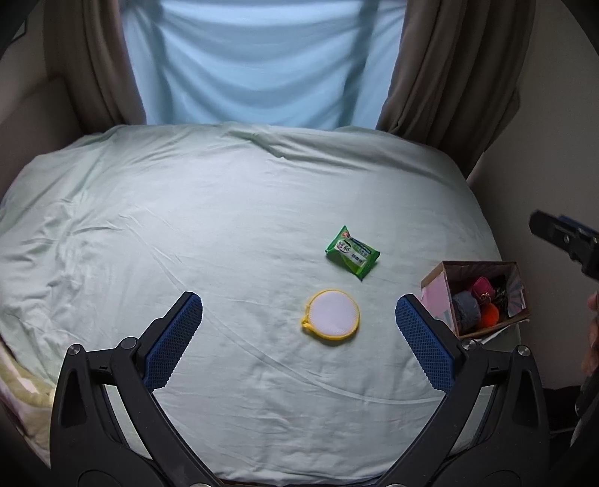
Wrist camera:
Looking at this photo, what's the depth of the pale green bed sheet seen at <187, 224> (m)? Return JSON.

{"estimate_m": 0.497}

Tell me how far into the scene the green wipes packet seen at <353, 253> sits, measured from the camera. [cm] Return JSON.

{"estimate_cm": 46.7}

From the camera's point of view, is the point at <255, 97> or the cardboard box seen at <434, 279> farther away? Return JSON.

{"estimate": "point at <255, 97>"}

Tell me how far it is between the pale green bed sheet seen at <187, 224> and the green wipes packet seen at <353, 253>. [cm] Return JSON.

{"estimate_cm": 38.3}

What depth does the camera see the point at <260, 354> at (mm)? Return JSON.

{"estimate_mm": 351}

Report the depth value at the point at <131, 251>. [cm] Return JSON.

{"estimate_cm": 43.0}

